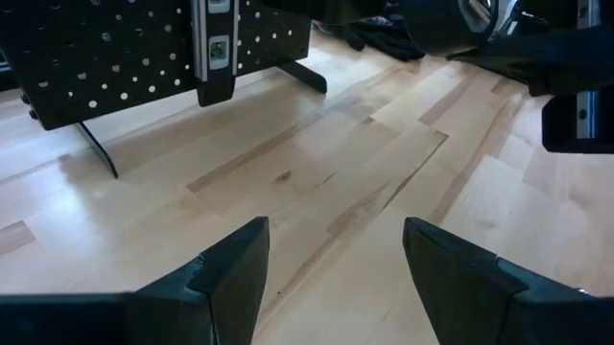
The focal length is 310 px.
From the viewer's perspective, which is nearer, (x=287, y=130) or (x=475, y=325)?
(x=475, y=325)

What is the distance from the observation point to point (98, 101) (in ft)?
0.859

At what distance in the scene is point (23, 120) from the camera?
0.284m

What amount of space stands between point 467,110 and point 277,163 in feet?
0.961

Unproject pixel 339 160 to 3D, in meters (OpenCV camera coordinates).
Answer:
(0.029, -0.015, 0.307)

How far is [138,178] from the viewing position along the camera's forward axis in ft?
0.826

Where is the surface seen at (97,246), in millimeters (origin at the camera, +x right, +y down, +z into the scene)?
(-141, 47, 204)

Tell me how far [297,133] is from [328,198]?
0.312 ft

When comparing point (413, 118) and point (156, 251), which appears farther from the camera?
point (413, 118)

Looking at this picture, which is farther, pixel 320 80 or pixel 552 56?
pixel 320 80

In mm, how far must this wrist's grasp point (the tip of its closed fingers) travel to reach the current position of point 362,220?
149

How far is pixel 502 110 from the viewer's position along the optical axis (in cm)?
44.1

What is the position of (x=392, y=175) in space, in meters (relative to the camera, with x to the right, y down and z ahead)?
(0.080, 0.000, 0.301)

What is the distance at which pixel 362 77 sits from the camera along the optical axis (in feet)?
1.502

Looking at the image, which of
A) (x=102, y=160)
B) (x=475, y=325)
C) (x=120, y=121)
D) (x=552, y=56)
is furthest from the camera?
(x=120, y=121)

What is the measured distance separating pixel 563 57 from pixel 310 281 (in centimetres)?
19.8

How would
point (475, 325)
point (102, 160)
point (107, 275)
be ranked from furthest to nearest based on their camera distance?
point (102, 160) → point (107, 275) → point (475, 325)

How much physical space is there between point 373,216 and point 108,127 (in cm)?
25.8

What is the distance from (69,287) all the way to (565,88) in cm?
31.6

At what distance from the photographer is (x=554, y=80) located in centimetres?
18.8

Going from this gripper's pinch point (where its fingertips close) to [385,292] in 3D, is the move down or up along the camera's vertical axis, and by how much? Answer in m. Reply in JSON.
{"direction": "down", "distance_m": 0.061}

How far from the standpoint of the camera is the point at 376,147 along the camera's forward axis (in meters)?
0.332

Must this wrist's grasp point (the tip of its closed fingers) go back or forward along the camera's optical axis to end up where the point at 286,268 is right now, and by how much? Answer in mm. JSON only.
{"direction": "forward", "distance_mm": 103}

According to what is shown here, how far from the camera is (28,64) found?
8.53 inches

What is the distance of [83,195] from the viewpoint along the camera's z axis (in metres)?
0.232

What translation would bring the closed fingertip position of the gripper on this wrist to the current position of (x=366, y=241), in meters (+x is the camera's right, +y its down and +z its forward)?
(0.034, 0.032, 0.129)

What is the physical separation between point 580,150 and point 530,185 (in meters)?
0.153
